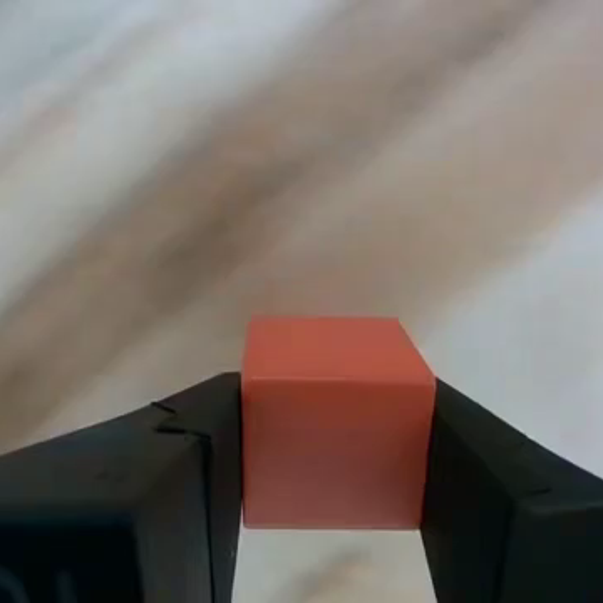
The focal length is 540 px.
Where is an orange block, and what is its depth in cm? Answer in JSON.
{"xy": [337, 374], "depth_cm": 8.6}
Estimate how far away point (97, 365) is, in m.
0.13
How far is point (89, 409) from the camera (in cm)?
13.8
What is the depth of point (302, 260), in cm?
13.2
